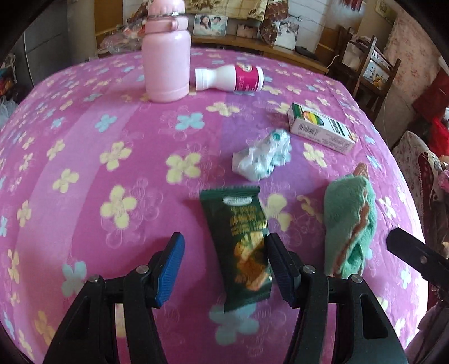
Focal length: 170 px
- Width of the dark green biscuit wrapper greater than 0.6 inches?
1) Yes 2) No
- 1)
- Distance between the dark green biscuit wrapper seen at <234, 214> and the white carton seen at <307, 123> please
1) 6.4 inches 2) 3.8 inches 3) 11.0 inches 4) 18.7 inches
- 1)
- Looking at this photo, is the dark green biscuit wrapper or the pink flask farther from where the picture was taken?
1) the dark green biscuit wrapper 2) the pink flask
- 2)
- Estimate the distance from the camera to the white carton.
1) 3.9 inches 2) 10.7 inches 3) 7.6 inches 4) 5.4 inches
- 3)
